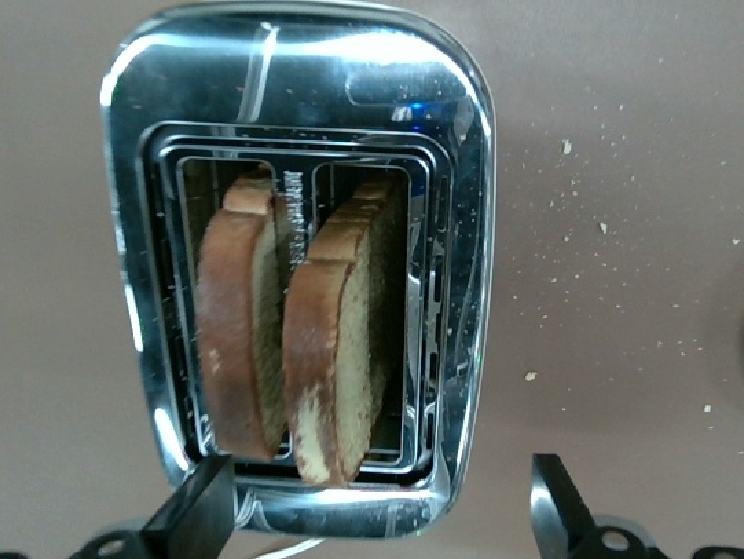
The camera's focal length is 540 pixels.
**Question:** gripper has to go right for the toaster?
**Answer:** No

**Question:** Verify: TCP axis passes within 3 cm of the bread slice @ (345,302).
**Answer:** No

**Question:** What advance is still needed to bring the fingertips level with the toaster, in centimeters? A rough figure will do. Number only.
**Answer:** 3

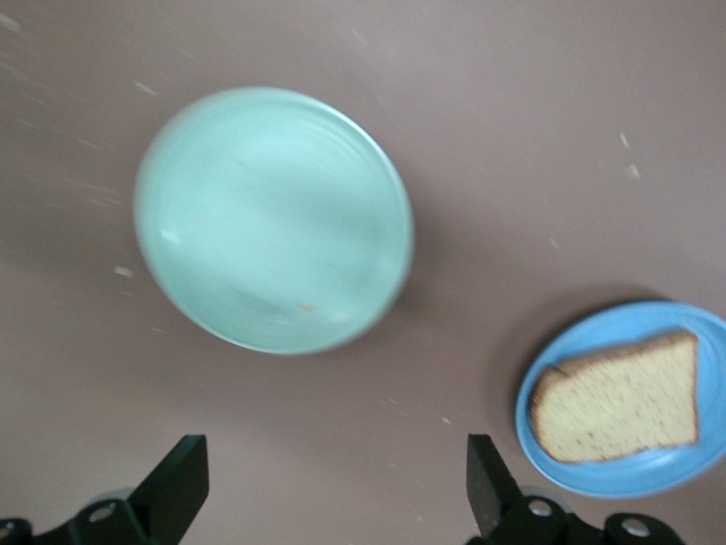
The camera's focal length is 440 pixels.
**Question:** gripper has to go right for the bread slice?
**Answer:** Yes

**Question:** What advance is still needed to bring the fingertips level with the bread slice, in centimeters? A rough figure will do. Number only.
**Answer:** 20

